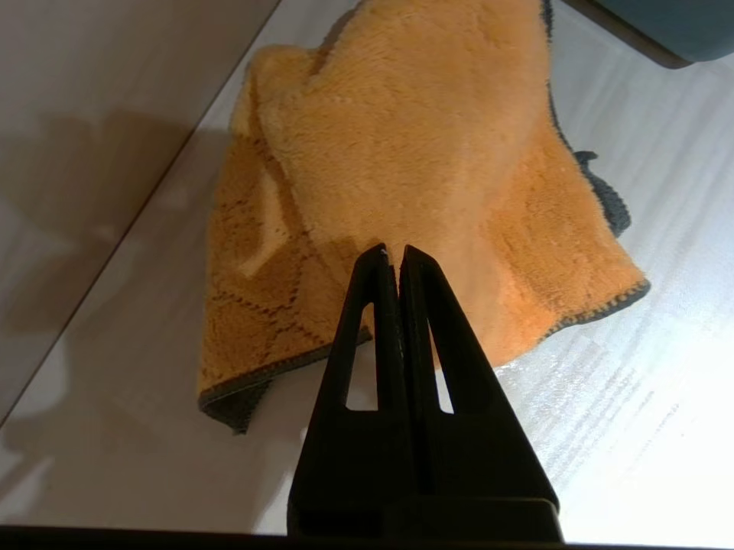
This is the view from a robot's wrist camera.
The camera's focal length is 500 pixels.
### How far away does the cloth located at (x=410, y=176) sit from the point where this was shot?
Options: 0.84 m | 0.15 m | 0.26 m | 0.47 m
0.15 m

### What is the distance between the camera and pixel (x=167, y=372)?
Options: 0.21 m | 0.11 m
0.21 m

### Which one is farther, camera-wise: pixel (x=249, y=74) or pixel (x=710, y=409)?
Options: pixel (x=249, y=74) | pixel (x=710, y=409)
pixel (x=710, y=409)

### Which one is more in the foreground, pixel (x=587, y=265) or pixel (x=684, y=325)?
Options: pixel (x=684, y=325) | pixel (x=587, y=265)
pixel (x=587, y=265)

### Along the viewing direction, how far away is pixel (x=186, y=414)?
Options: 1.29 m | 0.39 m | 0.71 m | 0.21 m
0.21 m

